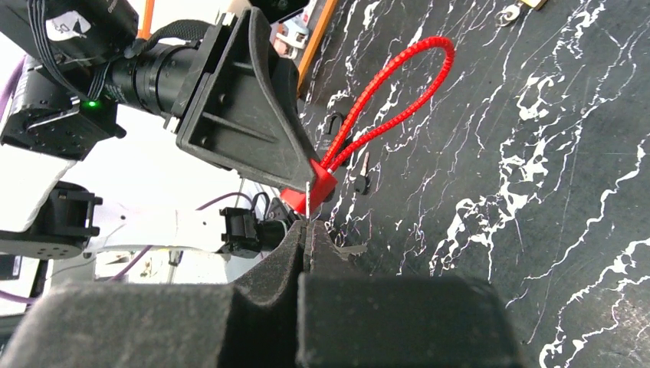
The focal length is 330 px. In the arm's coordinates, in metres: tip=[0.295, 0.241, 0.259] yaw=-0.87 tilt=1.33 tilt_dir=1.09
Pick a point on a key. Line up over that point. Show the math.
Key: pixel (362, 182)
Where the gripper would land: (553, 243)
Offset right in the image ≈ -0.236 m
Offset up in the image ≈ 0.106 m
Image right, in the arm's axes = (cos(yaw), sin(yaw)) = (cos(-0.87), sin(-0.87)) = (0.645, -0.764)
Image up, in the arm's axes = (-sin(yaw), cos(yaw)) = (0.764, 0.645)
Move = offset right × image right + offset up × image up = -0.236 × (0.645, -0.764) + 0.106 × (0.764, 0.645) = (-0.071, 0.249) m
Goal = tip + move = (0.295, 0.241) + (-0.071, 0.249) = (0.224, 0.490) m
Length of the move = √((-0.071)² + 0.249²) = 0.259 m
Lined up before moving (within 0.02 m)? 0.259 ≥ 0.02, so no
